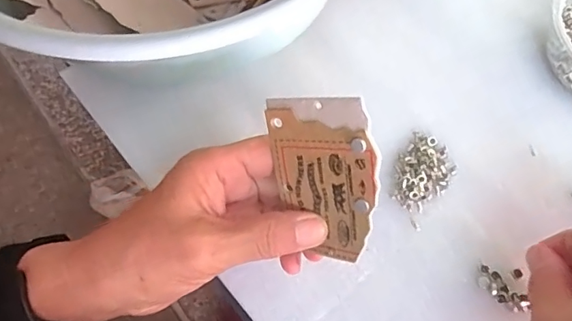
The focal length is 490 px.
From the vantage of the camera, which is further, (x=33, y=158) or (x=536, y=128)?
(x=33, y=158)

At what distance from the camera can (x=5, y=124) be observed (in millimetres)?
1168

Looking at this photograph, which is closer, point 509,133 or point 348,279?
point 348,279

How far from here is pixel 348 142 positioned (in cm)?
22.8

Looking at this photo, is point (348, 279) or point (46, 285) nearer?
point (46, 285)

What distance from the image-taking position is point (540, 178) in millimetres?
322

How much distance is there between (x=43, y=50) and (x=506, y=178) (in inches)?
11.23

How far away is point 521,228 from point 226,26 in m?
0.22

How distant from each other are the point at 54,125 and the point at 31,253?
1034 millimetres

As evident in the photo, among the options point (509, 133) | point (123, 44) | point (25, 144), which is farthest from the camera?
point (25, 144)

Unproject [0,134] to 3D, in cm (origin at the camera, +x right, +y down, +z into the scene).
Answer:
(-68.3, -6.2, 116.8)

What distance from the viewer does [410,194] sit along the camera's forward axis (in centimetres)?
30.8

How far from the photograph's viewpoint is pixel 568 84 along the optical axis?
335 millimetres

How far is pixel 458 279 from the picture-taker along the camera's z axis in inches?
11.48

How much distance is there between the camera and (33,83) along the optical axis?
4.126 feet

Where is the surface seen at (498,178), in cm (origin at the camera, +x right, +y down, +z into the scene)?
(14.1, 1.2, 32.4)

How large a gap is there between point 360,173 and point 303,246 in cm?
5.0

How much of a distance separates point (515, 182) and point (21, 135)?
1158mm

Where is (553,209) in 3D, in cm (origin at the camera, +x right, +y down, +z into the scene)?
(17.0, 3.1, 31.1)

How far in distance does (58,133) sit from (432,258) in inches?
43.16

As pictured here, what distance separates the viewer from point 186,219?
9.22 inches

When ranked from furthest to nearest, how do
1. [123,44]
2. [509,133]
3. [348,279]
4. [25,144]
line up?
1. [25,144]
2. [509,133]
3. [348,279]
4. [123,44]

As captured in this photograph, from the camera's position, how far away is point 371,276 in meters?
0.29
